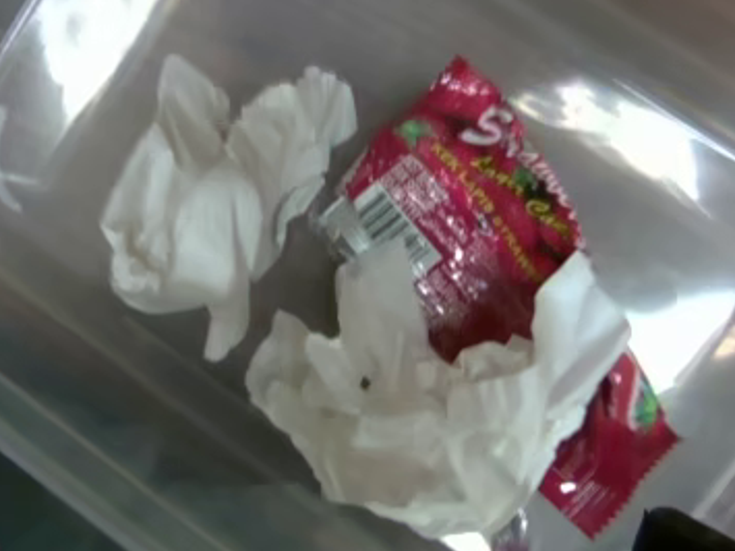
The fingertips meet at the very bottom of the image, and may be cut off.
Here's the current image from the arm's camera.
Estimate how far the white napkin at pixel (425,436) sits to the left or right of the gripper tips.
right 3.0 centimeters

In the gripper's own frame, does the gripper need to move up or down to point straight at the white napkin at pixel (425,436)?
down

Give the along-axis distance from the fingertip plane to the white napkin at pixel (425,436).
7.5 centimeters

